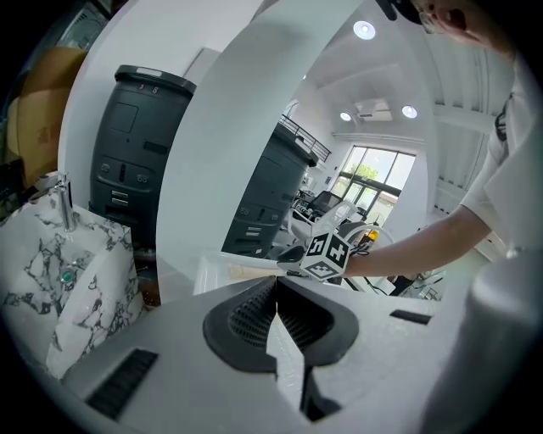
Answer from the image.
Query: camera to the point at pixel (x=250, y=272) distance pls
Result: Its depth is about 406 mm.
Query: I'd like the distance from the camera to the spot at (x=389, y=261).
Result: It's about 207 mm away.
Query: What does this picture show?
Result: A fisheye view from a gripper shows its dark ribbed fingers, a marble-patterned sink, large dark bins, a person's arm beside a cube with black-and-white markers, and a bright room with windows.
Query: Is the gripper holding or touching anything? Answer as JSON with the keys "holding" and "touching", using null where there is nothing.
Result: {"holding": null, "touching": null}
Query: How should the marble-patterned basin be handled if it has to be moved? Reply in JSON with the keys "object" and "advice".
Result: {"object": "marble-patterned basin", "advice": "Support it from underneath, avoid pulling on the faucet, and don't knock its edges."}
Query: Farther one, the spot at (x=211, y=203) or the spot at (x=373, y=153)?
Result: The spot at (x=373, y=153) is further away.
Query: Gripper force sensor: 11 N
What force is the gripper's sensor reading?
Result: 11 N
